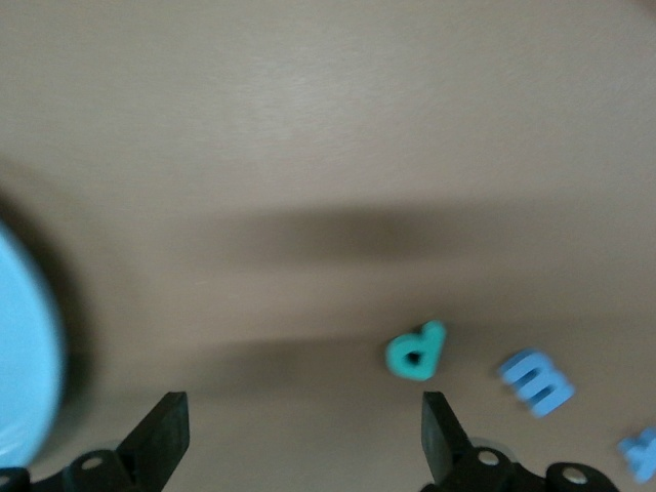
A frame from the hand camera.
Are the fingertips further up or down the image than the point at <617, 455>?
up
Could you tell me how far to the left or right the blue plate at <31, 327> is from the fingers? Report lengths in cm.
14.5 centimetres left
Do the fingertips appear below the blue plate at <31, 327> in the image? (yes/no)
yes
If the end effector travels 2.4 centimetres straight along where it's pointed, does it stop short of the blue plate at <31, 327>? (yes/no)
yes
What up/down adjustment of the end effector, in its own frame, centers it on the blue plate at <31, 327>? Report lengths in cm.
1.9 centimetres up
